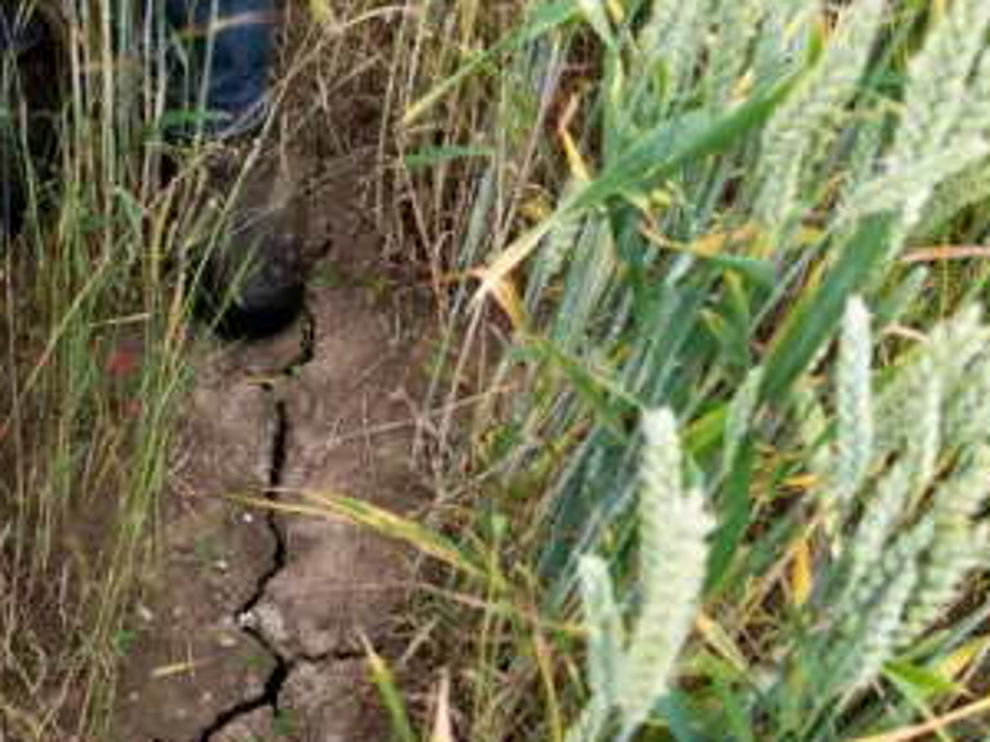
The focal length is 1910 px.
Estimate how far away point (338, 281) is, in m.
1.862
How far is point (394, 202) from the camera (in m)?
1.843
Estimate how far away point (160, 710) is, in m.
1.574
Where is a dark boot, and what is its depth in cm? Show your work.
Position in the image: (252, 242)
Opposite edges: (245, 143), (255, 334)
Apparent span = √((255 - 245)² + (334 - 143)²) = 191 px
Real span ≈ 18.0 cm
Depth = focal length · real span / apparent span = 1910 · 18.0 / 191 = 180.0 cm
